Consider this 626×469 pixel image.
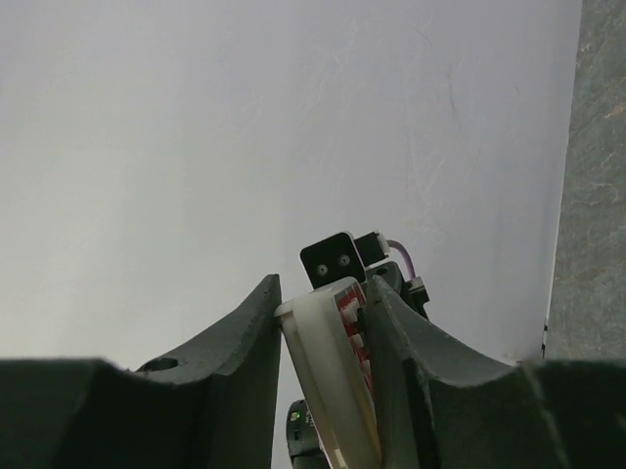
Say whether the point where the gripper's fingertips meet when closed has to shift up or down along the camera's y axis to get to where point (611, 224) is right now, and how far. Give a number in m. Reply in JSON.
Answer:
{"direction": "up", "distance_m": 0.029}

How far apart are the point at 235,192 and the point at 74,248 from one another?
29.2 centimetres

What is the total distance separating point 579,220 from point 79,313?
0.780m

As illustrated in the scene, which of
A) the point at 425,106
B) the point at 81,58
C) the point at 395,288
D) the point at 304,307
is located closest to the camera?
the point at 304,307

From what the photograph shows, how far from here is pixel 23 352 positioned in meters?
0.750

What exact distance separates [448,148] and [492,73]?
13.0 centimetres

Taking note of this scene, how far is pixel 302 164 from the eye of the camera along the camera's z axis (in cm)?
67.7

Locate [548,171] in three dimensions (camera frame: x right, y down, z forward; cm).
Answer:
(36.5, -9.8, 63.7)

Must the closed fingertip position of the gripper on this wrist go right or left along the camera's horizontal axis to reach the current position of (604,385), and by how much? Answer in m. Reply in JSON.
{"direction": "right", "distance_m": 0.019}

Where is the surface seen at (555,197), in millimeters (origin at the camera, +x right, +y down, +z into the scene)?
(372, -56, 632)

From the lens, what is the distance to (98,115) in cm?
70.1

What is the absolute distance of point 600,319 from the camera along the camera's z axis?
1.503 feet

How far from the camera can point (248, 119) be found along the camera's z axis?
26.74 inches

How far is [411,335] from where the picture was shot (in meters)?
0.091

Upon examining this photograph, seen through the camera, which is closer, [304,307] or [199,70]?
[304,307]

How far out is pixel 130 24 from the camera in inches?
26.93

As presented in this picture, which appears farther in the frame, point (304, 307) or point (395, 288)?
point (395, 288)

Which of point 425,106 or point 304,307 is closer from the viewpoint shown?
point 304,307

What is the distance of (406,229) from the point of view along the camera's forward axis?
0.670 metres

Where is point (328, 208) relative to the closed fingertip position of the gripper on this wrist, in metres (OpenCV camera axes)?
(0.020, -0.059, 0.530)

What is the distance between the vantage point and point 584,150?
51.6cm

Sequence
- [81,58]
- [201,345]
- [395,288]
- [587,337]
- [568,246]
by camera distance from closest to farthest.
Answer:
[201,345], [395,288], [587,337], [568,246], [81,58]

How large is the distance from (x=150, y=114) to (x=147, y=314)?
0.330 m

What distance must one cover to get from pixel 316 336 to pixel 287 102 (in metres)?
0.605

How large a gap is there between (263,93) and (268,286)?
0.597 m

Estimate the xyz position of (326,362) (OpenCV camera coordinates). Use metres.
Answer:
(0.004, 0.035, 0.115)

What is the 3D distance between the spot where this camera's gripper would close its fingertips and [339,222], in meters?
0.532
